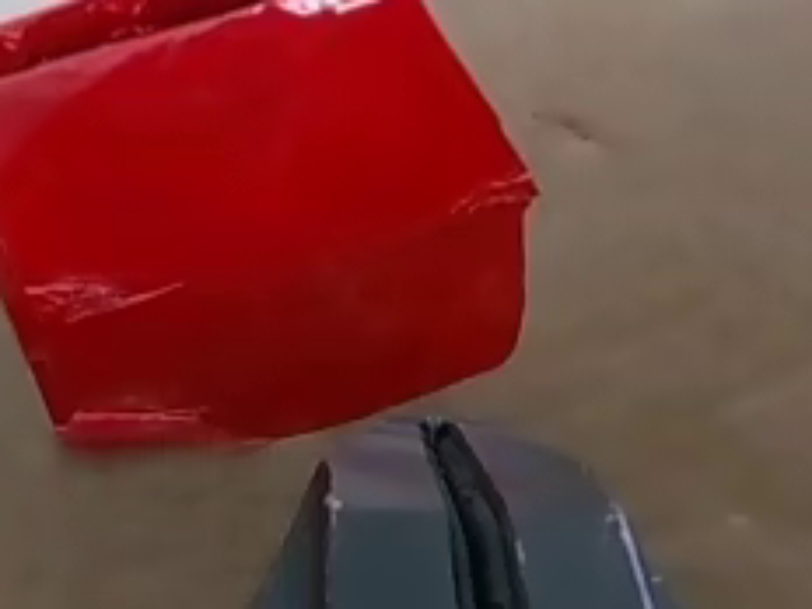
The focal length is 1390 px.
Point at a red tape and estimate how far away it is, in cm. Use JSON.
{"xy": [229, 222], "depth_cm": 11.2}
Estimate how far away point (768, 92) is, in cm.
12.5
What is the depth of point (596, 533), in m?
0.077
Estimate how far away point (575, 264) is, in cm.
11.5
